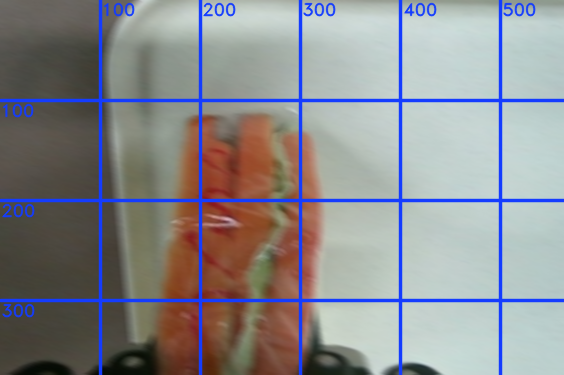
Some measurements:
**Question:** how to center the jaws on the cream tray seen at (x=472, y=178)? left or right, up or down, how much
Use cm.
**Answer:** right: 9.1 / up: 4.4

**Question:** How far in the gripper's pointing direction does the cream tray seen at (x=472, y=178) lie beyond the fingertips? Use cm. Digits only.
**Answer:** 3.7

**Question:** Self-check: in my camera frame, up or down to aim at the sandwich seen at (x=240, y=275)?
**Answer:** up

